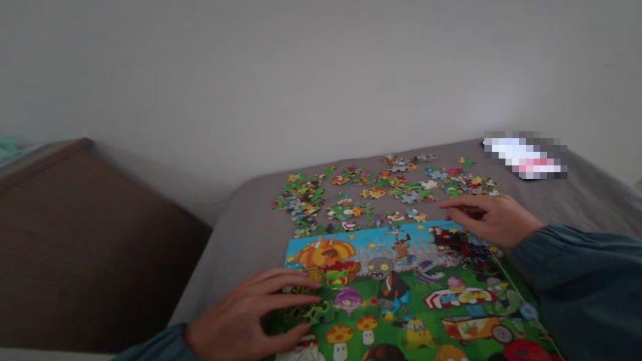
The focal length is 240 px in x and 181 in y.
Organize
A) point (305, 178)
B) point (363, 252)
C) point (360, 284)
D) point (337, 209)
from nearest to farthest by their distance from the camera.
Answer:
1. point (360, 284)
2. point (363, 252)
3. point (337, 209)
4. point (305, 178)

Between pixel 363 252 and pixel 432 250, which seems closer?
pixel 432 250

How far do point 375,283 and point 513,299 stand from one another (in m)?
0.157

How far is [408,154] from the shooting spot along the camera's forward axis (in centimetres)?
51.4

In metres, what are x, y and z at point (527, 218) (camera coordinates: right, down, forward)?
(0.231, 0.057, 0.235)

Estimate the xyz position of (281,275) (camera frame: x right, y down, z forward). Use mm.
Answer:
(-43, 149, 306)

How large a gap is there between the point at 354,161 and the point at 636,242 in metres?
0.451

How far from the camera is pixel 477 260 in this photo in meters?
0.288

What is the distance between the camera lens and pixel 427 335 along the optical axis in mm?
242

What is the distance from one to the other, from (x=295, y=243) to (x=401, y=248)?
16.5 cm

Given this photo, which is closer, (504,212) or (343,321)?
(504,212)

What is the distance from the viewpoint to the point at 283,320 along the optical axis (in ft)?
1.000

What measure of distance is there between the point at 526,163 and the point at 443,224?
250 mm

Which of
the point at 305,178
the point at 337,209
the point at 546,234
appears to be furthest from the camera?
the point at 305,178

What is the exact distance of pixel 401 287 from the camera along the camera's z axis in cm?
29.3

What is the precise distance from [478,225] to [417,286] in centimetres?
12.4

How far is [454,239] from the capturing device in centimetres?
32.4

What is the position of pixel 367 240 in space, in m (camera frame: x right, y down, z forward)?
(0.073, 0.121, 0.367)

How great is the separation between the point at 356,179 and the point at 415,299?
292 mm

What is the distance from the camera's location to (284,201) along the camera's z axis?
489 mm

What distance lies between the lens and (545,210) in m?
0.314

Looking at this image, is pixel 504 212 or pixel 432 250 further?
pixel 432 250

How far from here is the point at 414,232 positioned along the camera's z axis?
352 millimetres
